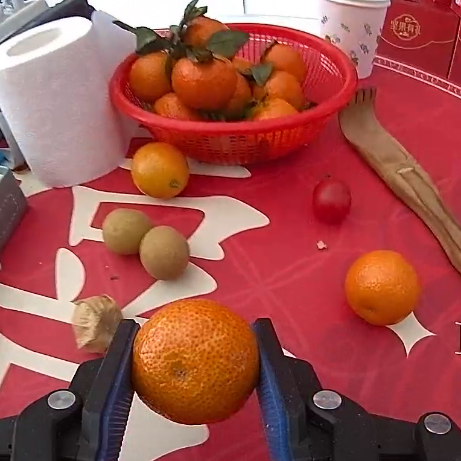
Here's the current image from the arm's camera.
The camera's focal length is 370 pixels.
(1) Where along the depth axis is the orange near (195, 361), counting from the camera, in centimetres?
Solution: About 9.1cm from the camera.
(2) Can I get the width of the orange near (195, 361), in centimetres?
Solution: Around 3.4cm, I'd say.
